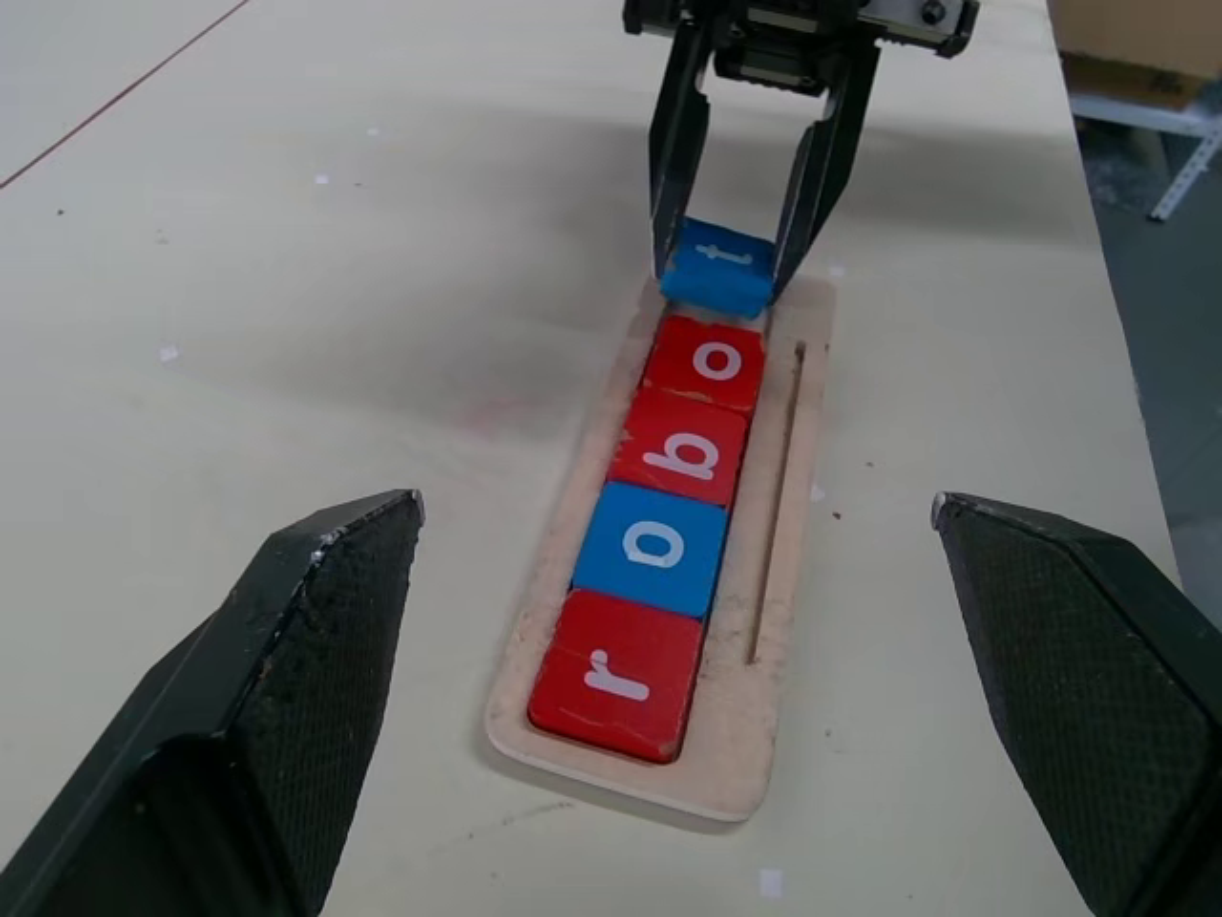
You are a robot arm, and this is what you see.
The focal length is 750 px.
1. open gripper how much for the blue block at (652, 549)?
3cm
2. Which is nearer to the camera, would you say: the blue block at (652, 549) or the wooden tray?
The wooden tray
